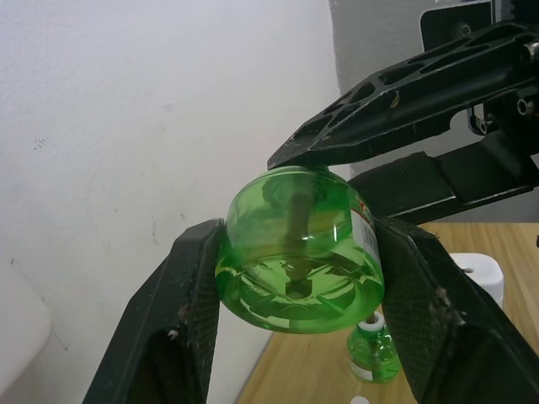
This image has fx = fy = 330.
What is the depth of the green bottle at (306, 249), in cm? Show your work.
Physical size ≈ 3.8 cm
Edges: (221, 249), (376, 249)
Apparent size = 376 - 221 = 155 px
Distance from the camera = focal length · physical size / apparent size = 330 · 3.8 / 155 = 8.1 cm
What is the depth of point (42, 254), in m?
0.145
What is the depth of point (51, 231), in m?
0.150
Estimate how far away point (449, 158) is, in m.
0.118
